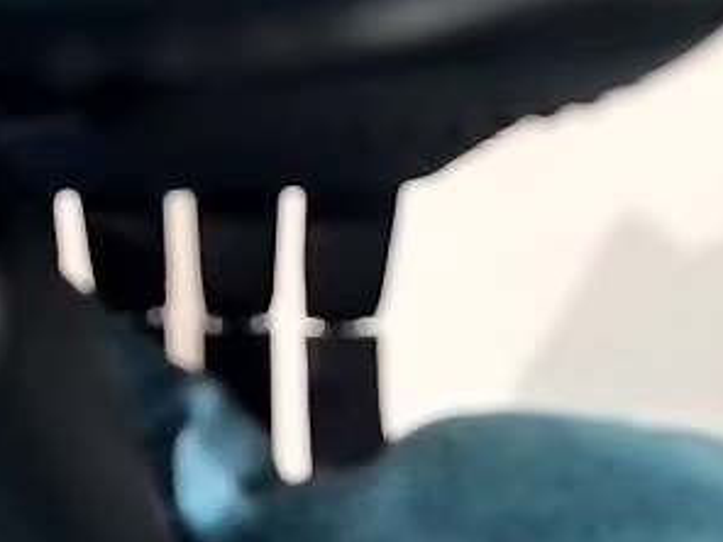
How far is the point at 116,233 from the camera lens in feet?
0.335

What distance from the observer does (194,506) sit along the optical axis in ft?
0.326

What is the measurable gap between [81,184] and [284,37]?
0.030m

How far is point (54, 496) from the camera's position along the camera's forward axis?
0.066 m

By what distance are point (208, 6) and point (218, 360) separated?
0.074 m

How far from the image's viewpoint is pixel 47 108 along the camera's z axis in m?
0.061

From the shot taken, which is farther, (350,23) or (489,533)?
(489,533)

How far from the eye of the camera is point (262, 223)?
10.6 centimetres

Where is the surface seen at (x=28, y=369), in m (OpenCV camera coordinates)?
(-0.030, 0.009, 0.063)

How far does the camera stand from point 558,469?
112mm

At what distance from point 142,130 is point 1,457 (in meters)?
0.032

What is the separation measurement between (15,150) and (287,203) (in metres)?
0.045

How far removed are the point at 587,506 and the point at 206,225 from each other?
0.220ft

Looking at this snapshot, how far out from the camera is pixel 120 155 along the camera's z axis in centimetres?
6.9

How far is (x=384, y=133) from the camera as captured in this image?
7.1 centimetres

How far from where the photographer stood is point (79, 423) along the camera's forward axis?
0.225 feet

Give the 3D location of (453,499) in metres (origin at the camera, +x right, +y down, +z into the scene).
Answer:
(0.013, 0.034, 0.110)

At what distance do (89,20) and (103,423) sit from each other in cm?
4.0

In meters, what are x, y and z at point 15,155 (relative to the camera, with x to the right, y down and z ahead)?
(-0.032, -0.011, 0.065)
